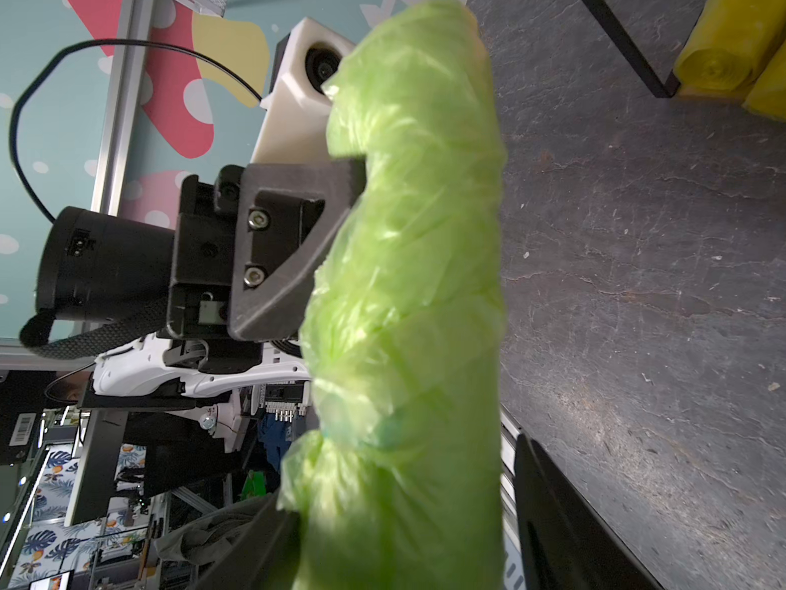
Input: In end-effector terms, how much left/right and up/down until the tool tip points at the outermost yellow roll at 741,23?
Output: Right by 212 millimetres, up by 130 millimetres
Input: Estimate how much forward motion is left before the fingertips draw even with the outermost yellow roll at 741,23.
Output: About 211 millimetres
